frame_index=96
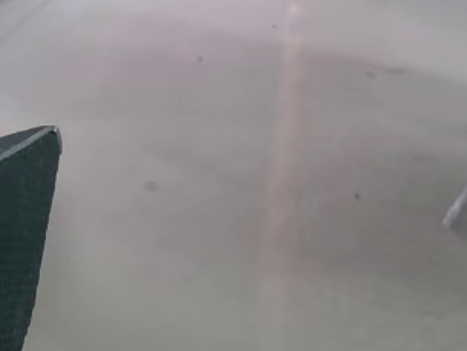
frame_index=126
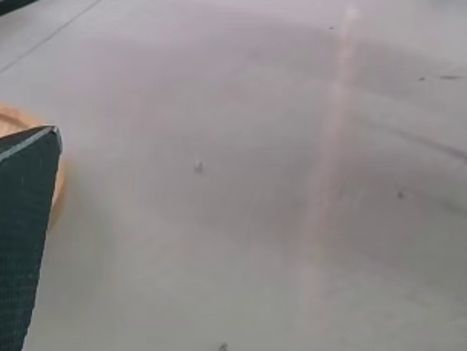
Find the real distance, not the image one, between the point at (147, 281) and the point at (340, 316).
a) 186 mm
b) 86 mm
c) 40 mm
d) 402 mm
b

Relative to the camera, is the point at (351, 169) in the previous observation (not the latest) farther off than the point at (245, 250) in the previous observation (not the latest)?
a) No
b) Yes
b

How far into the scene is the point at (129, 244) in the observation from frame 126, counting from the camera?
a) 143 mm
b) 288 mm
b

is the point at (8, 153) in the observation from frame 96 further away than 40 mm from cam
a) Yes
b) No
a

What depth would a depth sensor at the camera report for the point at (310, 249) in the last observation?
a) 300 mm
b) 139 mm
a

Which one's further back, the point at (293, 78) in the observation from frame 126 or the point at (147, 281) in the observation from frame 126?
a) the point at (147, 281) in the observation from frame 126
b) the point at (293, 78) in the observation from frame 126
b

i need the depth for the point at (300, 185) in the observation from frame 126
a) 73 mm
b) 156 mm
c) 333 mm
c

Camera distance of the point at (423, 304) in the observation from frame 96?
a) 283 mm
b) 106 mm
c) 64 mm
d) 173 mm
a

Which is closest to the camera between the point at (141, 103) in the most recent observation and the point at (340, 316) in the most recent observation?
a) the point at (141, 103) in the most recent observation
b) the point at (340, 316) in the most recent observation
b

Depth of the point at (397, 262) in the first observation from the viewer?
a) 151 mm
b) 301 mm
b

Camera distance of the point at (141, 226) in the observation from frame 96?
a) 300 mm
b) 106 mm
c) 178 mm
a

